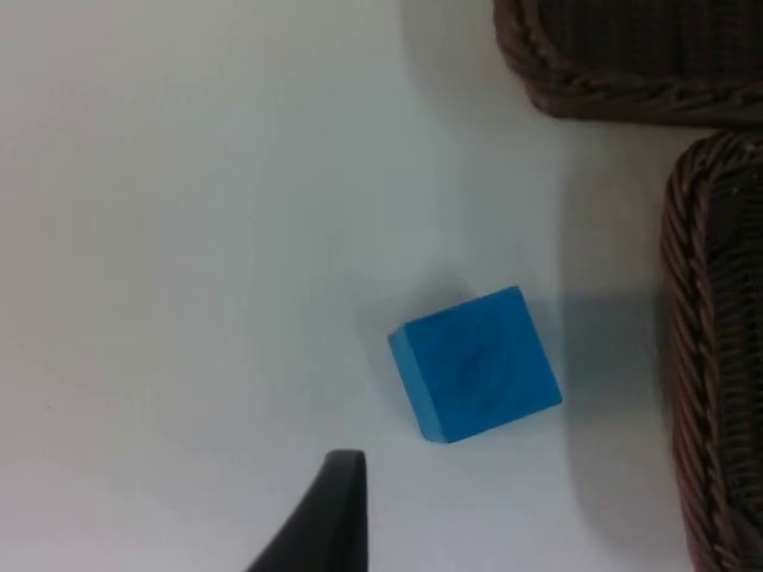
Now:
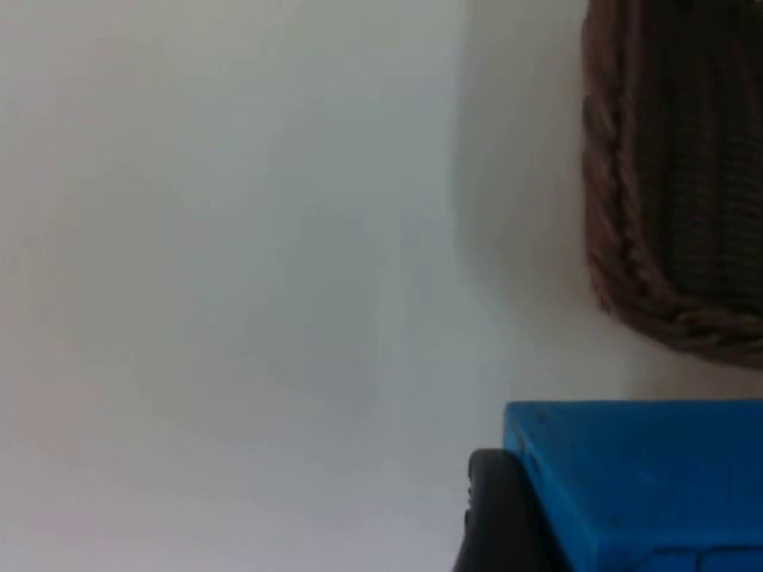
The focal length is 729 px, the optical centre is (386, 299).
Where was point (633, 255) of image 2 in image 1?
[532, 37]
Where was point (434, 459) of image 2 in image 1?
[410, 244]
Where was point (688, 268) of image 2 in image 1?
[603, 65]
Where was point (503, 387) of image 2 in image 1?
[460, 183]
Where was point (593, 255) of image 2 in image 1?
[503, 43]
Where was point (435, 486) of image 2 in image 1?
[413, 264]
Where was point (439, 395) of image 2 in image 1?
[408, 194]
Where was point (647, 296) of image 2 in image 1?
[548, 68]
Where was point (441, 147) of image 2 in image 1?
out of view
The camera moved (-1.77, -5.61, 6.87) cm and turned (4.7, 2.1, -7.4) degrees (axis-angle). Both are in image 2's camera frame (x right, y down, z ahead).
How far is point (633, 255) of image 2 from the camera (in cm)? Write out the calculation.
Same point in image 1: (532, 37)
Lens distortion: small
Without the rotation = (532, 37) rotated by (-4.7, -2.1, 7.4) degrees = (529, 123)
Parallax in y = 123 - 255 = -132 px
Pixels from centre = 123 - 299 = -176 px
Depth = (focal length × move down - pixels from centre × move ahead) / parallax = (729 × (-5.61) - (-176) × 6.87) / (-132) = (-4089.69 - (-1209.12)) / (-132) = -2880.57 / (-132) = 21.8 cm
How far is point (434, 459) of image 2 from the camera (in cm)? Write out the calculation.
Same point in image 1: (410, 244)
Lens distortion: small
Without the rotation = (410, 244) rotated by (-4.7, -2.1, 7.4) degrees = (386, 306)
Parallax in y = 306 - 459 = -153 px
Pixels from centre = 306 - 299 = 7 px
Depth = (focal length × move down - pixels from centre × move ahead) / parallax = (729 × (-5.61) - 7 × 6.87) / (-153) = (-4089.69 - 48.09) / (-153) = -4137.78 / (-153) = 27.0 cm
